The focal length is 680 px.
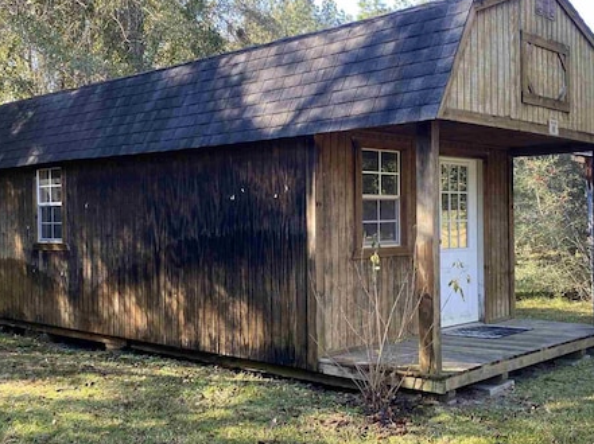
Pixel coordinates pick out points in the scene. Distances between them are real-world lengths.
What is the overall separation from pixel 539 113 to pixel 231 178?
121 inches

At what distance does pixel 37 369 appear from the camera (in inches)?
293

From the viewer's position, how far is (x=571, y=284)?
13216 mm

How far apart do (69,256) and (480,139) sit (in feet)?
17.6

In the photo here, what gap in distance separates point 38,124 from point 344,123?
5565 millimetres

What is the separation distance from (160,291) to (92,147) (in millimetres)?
2014

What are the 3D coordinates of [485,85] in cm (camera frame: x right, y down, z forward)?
(160, -116, 578)

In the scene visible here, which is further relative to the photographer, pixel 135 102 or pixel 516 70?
pixel 135 102

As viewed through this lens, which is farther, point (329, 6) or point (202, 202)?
point (329, 6)

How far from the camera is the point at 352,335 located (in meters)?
6.61

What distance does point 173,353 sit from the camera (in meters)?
7.79

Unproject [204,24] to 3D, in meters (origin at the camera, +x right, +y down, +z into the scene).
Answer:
(-2.22, -4.71, 16.28)

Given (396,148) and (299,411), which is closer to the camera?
(299,411)

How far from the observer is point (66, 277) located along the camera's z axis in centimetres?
894

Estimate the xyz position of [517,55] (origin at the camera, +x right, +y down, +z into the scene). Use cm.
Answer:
(202, -152, 625)

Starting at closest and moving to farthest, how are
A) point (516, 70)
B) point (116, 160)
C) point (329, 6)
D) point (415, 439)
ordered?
1. point (415, 439)
2. point (516, 70)
3. point (116, 160)
4. point (329, 6)

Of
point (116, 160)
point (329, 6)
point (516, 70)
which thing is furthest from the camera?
point (329, 6)

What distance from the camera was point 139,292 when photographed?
7960 mm

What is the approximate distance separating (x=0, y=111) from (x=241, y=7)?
9389 millimetres

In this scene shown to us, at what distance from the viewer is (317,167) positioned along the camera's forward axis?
20.5ft

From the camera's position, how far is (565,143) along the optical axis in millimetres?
8063

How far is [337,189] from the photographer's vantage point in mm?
6483

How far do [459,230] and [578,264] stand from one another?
19.3ft
